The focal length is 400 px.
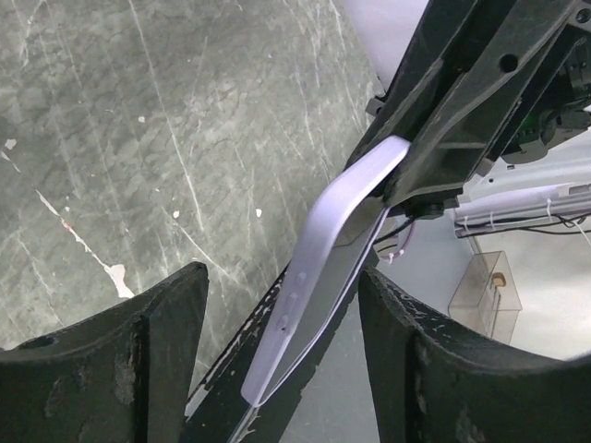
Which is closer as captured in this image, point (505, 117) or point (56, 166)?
point (505, 117)

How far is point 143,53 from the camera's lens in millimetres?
391

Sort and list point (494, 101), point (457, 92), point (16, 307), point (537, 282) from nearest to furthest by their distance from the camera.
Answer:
point (457, 92), point (494, 101), point (16, 307), point (537, 282)

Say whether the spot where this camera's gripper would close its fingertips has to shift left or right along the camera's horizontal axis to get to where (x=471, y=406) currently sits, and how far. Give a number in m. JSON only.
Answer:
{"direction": "right", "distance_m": 0.029}

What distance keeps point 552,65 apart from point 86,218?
1.090 ft

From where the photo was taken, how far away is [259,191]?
471 millimetres

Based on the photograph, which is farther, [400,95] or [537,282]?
[537,282]

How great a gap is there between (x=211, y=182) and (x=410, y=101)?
0.951 feet

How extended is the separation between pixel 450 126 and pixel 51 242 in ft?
0.960

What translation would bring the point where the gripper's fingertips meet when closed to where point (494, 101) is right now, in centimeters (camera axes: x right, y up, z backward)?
(9.9, 7.5, -3.8)

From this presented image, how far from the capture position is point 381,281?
4.78 inches

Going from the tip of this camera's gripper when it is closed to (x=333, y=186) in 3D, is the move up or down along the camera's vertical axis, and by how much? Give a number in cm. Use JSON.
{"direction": "up", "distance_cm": 3.0}

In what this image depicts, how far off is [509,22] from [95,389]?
0.637ft

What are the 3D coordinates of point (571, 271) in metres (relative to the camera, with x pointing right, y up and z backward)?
(0.718, -0.131, -1.024)

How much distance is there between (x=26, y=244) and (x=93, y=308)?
0.069m

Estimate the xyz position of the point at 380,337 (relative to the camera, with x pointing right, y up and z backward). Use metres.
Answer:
(0.023, -0.032, -0.108)

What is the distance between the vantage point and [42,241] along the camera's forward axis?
0.299m

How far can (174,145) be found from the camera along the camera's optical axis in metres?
0.398

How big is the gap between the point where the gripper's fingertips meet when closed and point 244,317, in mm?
292

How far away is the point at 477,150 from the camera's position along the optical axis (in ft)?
0.656

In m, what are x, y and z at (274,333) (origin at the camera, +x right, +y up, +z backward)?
(-0.009, -0.046, -0.163)

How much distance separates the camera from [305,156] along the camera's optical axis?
0.544 meters

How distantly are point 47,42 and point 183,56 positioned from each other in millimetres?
133

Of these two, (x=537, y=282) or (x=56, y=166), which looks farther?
(x=537, y=282)

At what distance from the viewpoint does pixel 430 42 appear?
0.176m

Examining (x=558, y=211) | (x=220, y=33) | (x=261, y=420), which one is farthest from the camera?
(x=558, y=211)

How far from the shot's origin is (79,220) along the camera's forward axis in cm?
32.2
